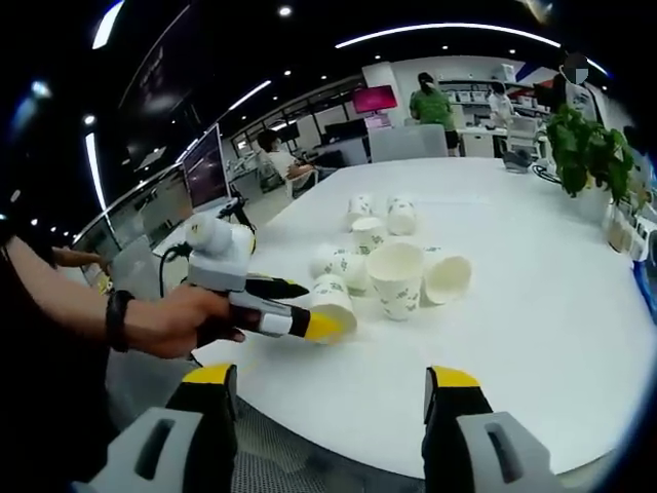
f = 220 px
The real-world length of the white paper cup at (393, 266) comes to approximately 0.1 m.
Measured point to point, the monitor at (375, 98) and the white paper cup at (393, 266) are 2.9 m apart.
The image puts the monitor at (375, 98) at a depth of 2.2 m.
